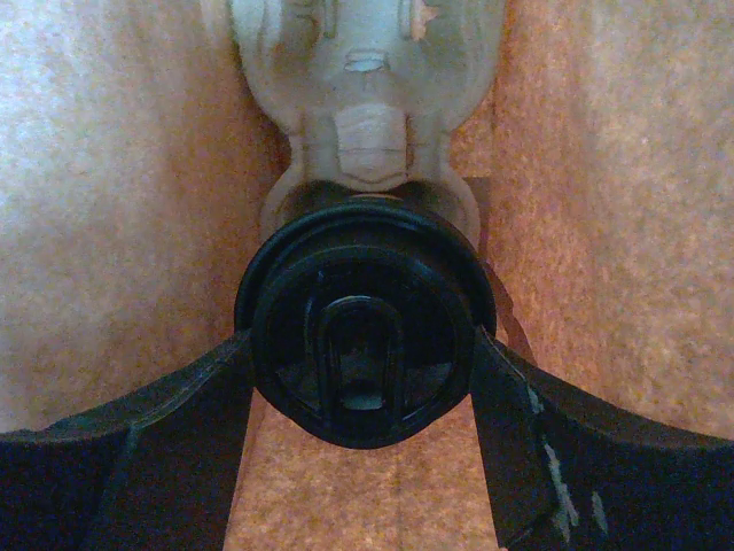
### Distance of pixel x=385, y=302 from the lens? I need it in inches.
5.4

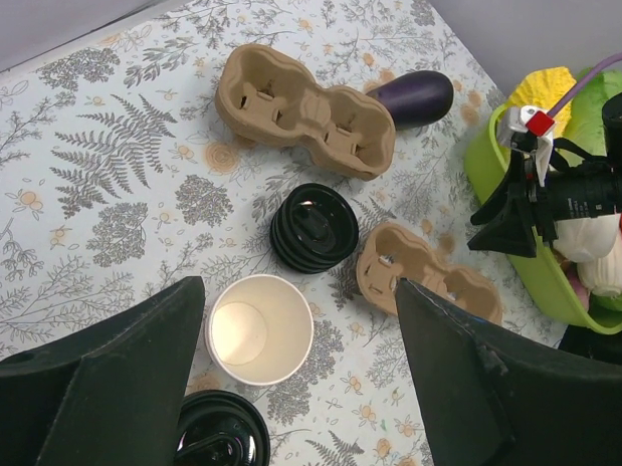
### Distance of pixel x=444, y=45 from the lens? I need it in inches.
26.6

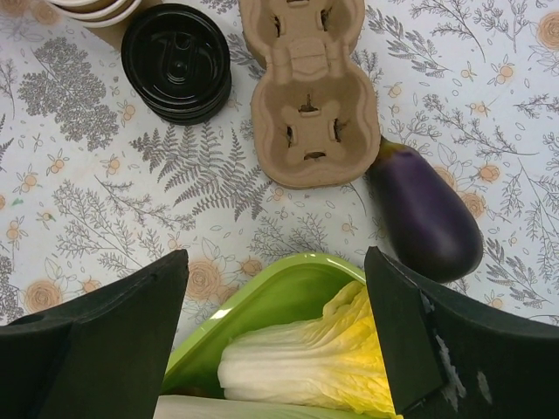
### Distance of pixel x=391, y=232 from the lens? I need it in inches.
12.3

